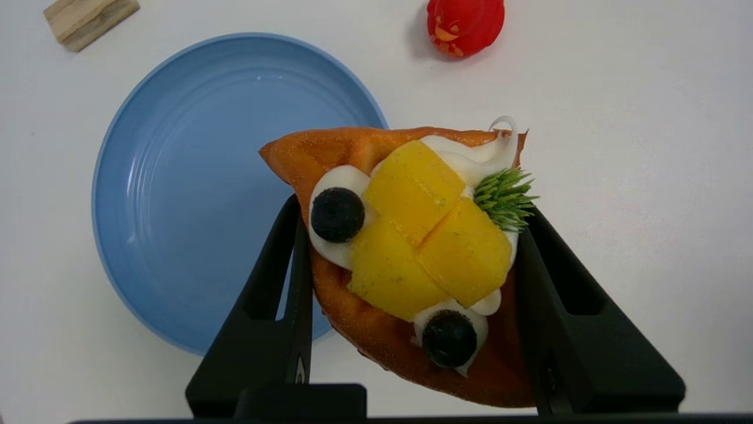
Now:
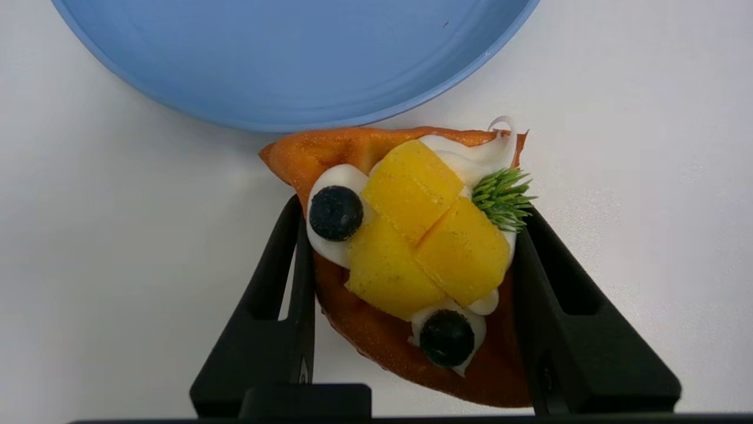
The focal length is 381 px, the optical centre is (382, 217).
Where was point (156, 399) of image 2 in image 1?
out of view
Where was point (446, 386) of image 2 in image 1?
on the gripper
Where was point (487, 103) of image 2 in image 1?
hidden
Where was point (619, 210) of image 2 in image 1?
hidden
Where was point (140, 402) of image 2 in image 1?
out of view
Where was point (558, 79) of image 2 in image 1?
hidden
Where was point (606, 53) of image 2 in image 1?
hidden
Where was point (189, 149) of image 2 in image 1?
hidden
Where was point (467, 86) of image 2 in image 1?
hidden
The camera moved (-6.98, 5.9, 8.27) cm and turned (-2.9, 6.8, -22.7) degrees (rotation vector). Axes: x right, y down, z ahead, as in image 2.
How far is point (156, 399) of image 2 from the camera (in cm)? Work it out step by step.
Match in image 1: out of view, so can't triangulate
Depth by eye ≈ 14.9 cm
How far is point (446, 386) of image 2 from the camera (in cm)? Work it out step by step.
Match in image 1: it moves with the camera, so can't triangulate
Depth by eye ≈ 10.4 cm
